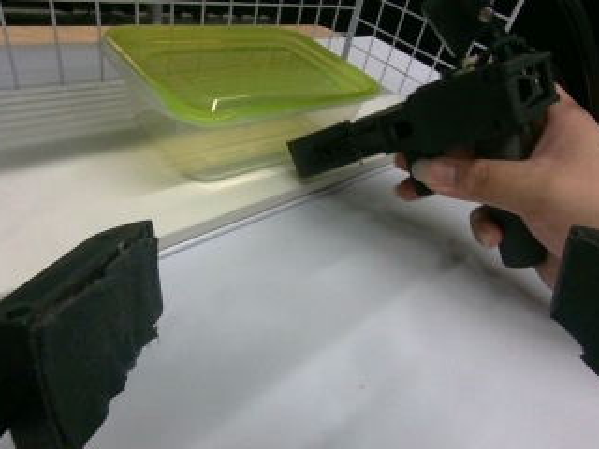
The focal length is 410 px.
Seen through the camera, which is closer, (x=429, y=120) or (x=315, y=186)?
(x=429, y=120)

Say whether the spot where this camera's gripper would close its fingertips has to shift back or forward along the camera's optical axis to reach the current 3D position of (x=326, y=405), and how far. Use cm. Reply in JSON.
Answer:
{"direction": "forward", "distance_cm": 5.6}

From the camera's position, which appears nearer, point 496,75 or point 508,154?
point 496,75

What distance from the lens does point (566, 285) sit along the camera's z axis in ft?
0.272

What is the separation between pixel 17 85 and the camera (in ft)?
0.858

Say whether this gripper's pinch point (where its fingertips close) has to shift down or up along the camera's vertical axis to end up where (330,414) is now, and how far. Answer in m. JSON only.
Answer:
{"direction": "down", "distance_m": 0.071}

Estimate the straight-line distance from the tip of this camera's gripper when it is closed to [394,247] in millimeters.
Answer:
148

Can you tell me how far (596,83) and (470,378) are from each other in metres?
0.153

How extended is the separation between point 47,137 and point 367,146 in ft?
0.589

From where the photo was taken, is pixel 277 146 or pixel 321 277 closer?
pixel 321 277

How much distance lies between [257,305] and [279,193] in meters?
0.075

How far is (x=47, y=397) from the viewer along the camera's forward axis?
0.190 feet

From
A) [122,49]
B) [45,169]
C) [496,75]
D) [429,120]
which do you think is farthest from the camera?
[122,49]

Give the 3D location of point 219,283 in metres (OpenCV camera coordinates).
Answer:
(-0.039, 0.029, 0.204)

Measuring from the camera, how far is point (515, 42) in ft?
0.588

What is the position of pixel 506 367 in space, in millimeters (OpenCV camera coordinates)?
(107, 74, 203)

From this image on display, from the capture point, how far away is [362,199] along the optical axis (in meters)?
0.287

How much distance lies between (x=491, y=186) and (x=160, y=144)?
0.189 m

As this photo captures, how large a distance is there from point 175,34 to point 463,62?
0.188 m

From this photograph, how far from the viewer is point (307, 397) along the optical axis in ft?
0.558

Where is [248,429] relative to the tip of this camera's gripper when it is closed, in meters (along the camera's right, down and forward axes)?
(-0.034, 0.071, 0.043)

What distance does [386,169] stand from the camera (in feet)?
1.065

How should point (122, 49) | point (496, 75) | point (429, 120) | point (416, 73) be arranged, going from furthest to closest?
point (416, 73) > point (122, 49) > point (429, 120) > point (496, 75)

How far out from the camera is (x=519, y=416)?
184 mm

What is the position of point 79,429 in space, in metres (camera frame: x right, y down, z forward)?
(-0.034, 0.032, 0.064)

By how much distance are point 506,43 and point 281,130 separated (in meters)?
0.128

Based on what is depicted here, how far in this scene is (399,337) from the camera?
20.3 centimetres
